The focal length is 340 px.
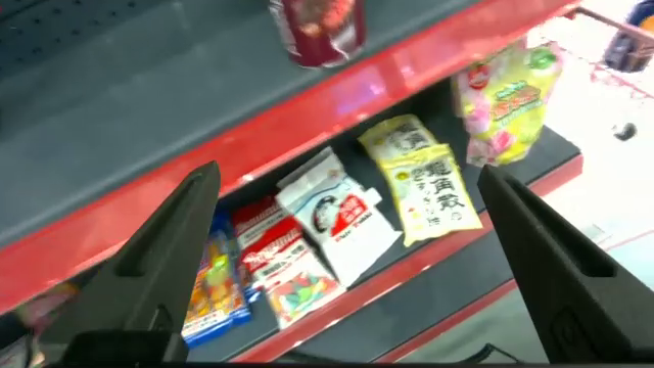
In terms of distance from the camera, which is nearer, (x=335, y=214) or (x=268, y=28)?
(x=268, y=28)

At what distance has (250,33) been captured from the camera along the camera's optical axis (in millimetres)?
312

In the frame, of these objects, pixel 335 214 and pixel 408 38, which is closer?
pixel 408 38

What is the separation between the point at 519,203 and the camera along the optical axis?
103 mm

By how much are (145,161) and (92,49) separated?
0.261 m

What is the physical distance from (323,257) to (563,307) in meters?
0.535

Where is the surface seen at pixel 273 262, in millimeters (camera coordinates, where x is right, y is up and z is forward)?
(-94, -127, 591)

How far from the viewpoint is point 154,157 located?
0.239 metres

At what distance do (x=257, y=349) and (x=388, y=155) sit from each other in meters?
0.431

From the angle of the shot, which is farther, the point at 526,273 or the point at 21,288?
the point at 21,288

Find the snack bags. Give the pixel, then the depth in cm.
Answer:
(424, 194), 61.2 cm

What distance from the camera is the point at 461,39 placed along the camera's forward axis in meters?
0.257

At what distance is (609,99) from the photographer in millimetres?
1042

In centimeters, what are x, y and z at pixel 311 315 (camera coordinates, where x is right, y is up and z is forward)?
(-2.7, -21.2, 56.8)

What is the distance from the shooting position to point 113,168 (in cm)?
24.4

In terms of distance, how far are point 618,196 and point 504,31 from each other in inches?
44.91

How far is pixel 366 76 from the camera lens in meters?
0.248

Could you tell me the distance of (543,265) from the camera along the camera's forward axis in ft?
0.296
